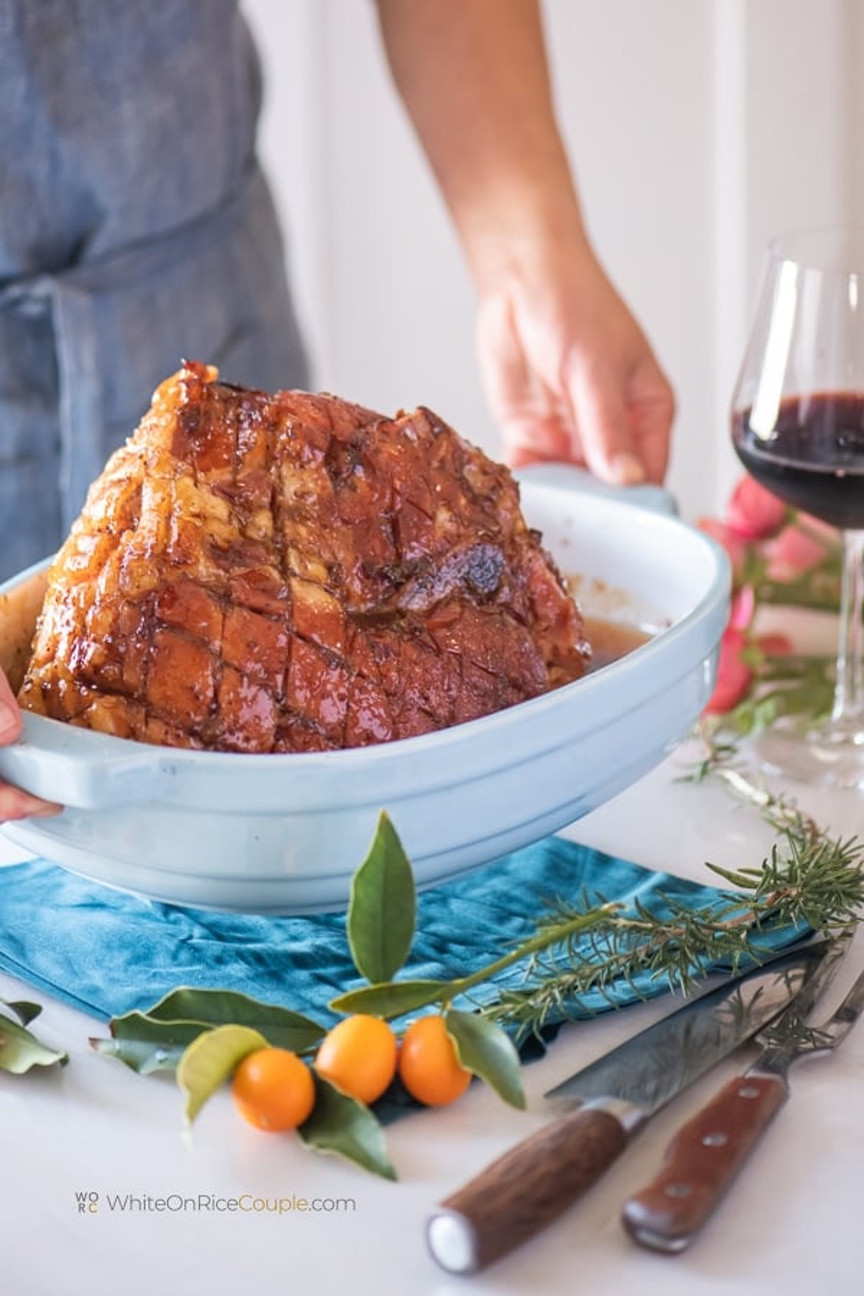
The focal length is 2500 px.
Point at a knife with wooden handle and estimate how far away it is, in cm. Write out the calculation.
Position in the image: (608, 1112)
Edge pixels: (435, 1259), (838, 942)
Size in the image = sqrt((838 - 435)^2 + (1259 - 942)^2) = 513 px
True size: about 18.9 cm
Depth = focal length * true size / size in the image = 2500 * 18.9 / 513 = 92.1 cm
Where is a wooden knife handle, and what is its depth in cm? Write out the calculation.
Position in the image: (523, 1190)
Edge pixels: (435, 1257), (617, 1119)
Size in the image = sqrt((617 - 435)^2 + (1257 - 1119)^2) = 228 px
True size: about 8.0 cm
Depth = focal length * true size / size in the image = 2500 * 8.0 / 228 = 87.7 cm
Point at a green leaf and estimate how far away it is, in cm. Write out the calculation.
Position in the image: (192, 1021)
Edge pixels: (91, 1041), (324, 1027)
Size in the image = sqrt((324 - 91)^2 + (1041 - 1027)^2) = 233 px
True size: about 9.1 cm
Depth = focal length * true size / size in the image = 2500 * 9.1 / 233 = 97.6 cm
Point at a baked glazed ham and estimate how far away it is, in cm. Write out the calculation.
Position in the image: (297, 579)
Edge pixels: (51, 583), (560, 579)
Size in the image = sqrt((560 - 51)^2 + (583 - 579)^2) = 509 px
True size: about 22.4 cm
Depth = focal length * true size / size in the image = 2500 * 22.4 / 509 = 110.0 cm
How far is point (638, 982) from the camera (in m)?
1.037
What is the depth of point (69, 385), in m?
1.560
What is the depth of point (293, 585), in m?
1.085
